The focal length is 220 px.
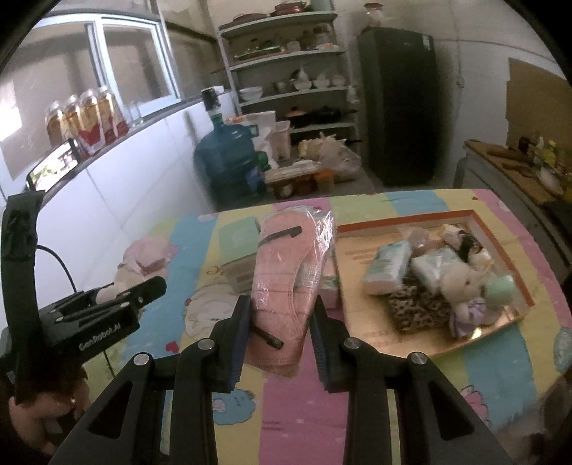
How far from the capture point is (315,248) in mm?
117

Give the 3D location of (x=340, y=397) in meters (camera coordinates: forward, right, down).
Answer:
(0.191, 0.063, 0.165)

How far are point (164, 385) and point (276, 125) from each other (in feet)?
4.96

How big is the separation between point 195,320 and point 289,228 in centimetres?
25.5

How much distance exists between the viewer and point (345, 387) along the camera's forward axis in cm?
6.4

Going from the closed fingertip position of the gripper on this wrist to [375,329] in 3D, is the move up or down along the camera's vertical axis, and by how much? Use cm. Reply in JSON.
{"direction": "down", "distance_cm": 6.7}

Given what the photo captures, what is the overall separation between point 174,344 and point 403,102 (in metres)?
1.99

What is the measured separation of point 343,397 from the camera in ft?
0.62

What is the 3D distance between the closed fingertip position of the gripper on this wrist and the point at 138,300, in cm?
11.1

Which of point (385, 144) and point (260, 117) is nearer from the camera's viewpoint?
point (260, 117)

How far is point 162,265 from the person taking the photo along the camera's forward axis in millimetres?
178

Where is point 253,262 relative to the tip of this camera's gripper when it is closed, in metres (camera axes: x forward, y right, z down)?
(0.164, -0.038, -0.013)

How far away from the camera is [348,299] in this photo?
277 mm

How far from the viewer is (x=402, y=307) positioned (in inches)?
8.83

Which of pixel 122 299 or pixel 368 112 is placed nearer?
pixel 122 299

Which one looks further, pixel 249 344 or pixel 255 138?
pixel 255 138

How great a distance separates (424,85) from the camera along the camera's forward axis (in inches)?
44.56

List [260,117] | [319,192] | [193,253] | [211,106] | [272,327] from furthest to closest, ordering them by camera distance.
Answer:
[260,117] → [319,192] → [211,106] → [193,253] → [272,327]

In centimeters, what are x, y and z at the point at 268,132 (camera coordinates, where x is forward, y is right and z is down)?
(118.5, -7.8, -66.2)

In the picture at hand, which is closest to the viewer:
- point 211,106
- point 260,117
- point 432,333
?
point 432,333

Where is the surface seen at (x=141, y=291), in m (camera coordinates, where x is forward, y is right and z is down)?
(0.146, -0.110, 0.037)

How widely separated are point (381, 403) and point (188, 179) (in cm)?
94.8

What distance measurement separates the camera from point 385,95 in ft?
4.23

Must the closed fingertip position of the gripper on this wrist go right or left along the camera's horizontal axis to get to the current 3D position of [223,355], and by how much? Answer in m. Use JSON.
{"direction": "left", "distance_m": 0.023}

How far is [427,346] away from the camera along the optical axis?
0.20 metres

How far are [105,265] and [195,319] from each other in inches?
11.75

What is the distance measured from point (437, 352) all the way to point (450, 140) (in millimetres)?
2102
